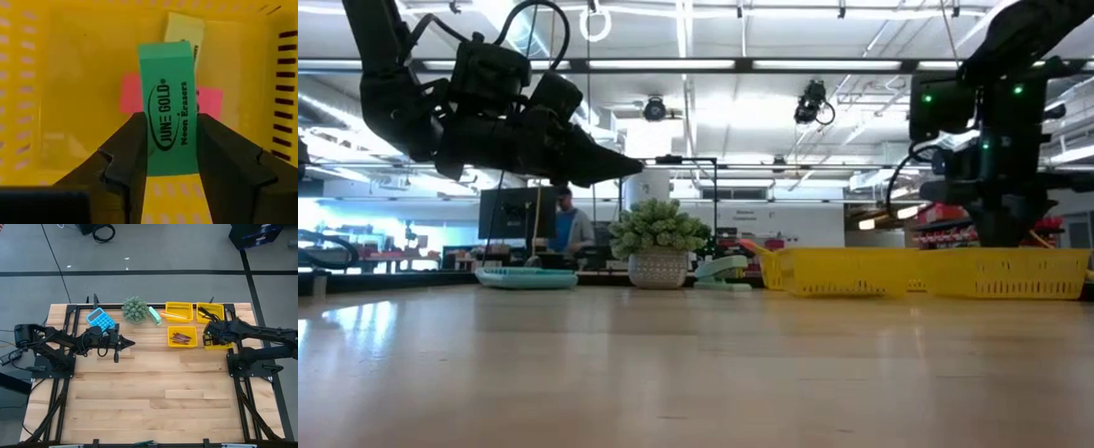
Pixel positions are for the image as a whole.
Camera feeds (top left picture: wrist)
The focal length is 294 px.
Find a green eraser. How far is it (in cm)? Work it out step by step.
Pixel: (168, 106)
Edge pixels: (165, 43), (175, 174)
Span in pixels = √((175 − 165)² + (174 − 43)²) = 131 px
Physical span ≈ 4.5 cm
Distance = focal length × physical span / span in pixels = 294 × 4.5 / 131 = 10.1 cm
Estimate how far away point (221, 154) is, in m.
0.079
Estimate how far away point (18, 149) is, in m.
0.132
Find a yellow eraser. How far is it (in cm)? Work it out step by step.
Pixel: (182, 32)
Edge pixels: (163, 35), (200, 43)
Span in pixels = √((200 − 163)² + (43 − 35)²) = 38 px
Physical span ≈ 2.0 cm
Distance = focal length × physical span / span in pixels = 294 × 2.0 / 38 = 15.5 cm
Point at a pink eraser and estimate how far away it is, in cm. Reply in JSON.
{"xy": [207, 102], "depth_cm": 14.6}
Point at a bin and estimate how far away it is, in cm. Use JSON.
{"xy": [5, 73], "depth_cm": 11.9}
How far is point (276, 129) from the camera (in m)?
0.157
